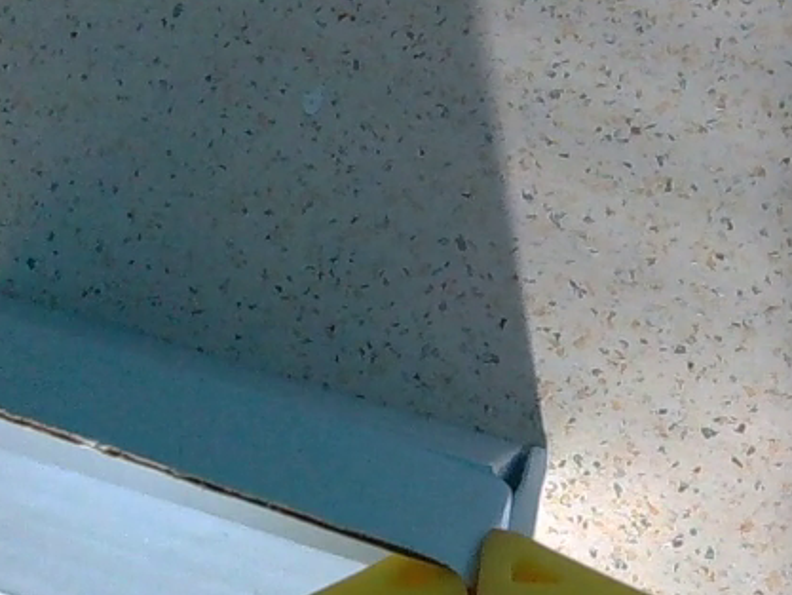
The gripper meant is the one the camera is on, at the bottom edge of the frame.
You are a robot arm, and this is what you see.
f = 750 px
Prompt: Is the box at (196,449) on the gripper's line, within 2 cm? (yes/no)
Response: No

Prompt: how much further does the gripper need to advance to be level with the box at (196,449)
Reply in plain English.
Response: Measured along the approach axis, the fingertips are short of the box at (196,449) by 1.4 cm.

